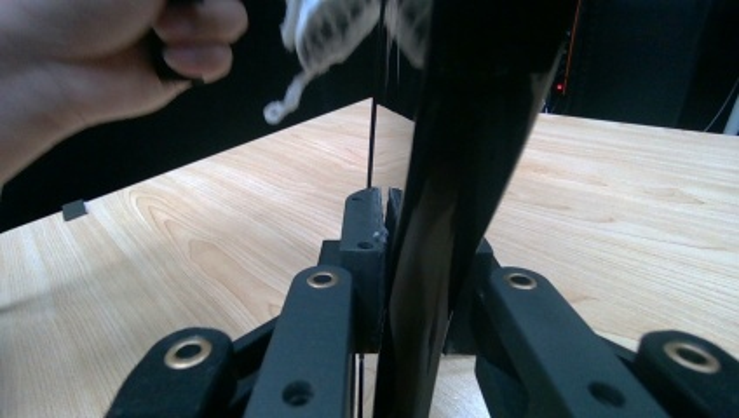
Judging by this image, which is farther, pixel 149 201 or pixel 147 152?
pixel 147 152

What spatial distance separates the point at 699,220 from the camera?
0.277m

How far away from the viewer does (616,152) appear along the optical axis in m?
0.389

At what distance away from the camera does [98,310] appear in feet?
0.861

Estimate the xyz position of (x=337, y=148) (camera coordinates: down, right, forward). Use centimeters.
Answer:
(-7.7, -4.1, 49.1)

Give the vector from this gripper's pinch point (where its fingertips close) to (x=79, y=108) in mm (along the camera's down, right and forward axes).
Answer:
(-51, -139, 56)

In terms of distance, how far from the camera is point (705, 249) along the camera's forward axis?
24.8 centimetres

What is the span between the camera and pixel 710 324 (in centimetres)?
19.8

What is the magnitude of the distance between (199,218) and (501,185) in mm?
361

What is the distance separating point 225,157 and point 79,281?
0.249 metres

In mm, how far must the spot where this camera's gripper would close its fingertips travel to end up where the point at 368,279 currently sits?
35

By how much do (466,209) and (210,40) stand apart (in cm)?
18.0

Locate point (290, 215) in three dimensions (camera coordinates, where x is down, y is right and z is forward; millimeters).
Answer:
(6, -73, 352)

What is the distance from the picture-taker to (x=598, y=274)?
24.0 centimetres

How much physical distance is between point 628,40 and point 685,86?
27.2cm

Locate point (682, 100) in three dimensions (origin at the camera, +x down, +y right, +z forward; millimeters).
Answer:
(-368, 1063, 1274)

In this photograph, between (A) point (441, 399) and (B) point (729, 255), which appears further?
(B) point (729, 255)

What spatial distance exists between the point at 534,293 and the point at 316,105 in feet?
4.359

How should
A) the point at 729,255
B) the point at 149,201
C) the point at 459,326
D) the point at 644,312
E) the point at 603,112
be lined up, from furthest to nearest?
the point at 603,112, the point at 149,201, the point at 729,255, the point at 644,312, the point at 459,326

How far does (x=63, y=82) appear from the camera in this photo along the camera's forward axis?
0.160 metres

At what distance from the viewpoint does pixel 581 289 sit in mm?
230

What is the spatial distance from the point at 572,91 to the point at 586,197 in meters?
1.620

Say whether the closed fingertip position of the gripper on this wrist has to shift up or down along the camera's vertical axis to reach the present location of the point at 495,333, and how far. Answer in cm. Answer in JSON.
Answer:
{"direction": "down", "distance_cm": 1.7}

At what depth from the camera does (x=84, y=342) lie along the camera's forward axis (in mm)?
237

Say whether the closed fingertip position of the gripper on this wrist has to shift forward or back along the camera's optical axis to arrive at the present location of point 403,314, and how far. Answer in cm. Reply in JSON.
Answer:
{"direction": "back", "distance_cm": 4.3}

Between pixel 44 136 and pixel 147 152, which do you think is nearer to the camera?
pixel 44 136

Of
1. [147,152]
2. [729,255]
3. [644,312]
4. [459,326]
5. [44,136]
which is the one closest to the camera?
[459,326]
